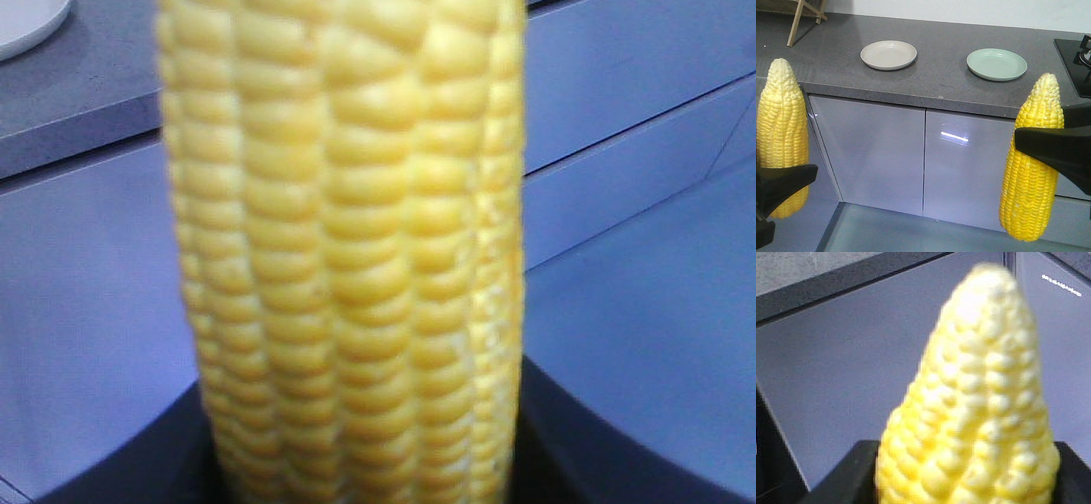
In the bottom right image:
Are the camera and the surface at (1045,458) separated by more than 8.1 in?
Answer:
no
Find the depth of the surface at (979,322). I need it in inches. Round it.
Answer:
3 in or so.
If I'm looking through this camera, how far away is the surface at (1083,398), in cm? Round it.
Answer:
Estimated at 88 cm.
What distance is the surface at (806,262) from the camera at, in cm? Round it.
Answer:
It's roughly 79 cm from the lens.
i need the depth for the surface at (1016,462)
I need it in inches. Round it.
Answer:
Its depth is about 3 in.
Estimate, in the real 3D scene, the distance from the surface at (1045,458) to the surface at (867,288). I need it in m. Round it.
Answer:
approx 0.74 m
